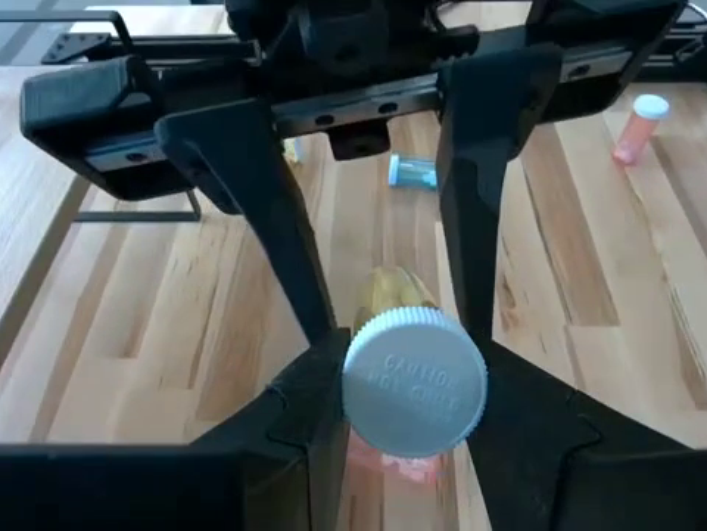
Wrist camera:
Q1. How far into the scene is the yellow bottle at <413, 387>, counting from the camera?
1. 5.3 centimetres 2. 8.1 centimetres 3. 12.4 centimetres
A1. 2

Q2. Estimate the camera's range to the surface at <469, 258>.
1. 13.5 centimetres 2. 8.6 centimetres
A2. 1

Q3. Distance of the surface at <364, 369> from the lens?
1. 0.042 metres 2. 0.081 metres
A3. 2

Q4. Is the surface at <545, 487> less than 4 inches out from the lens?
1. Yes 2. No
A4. 1

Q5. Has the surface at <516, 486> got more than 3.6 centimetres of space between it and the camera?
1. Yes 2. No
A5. 1

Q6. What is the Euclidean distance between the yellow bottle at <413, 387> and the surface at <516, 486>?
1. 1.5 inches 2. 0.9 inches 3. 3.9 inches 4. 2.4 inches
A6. 2

